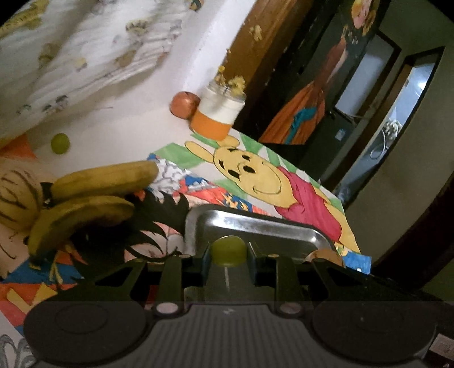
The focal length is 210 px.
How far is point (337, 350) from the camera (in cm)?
3.7
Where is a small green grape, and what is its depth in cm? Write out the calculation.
Position in the image: (229, 250)
Endpoints: (227, 235), (230, 267)
Apparent size = √((230 − 227)² + (267 − 235)²) = 32 px
True size ≈ 2.2 cm
Distance from the camera = focal length × true size / apparent size = 210 × 2.2 / 32 = 14.4 cm
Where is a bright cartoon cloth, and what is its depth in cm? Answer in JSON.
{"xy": [255, 175], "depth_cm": 37.5}
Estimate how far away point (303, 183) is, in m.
0.446
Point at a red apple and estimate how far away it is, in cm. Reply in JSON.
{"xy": [184, 105], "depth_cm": 40.7}
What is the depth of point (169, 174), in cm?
26.5
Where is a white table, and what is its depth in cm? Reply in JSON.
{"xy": [128, 124], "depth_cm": 31.2}
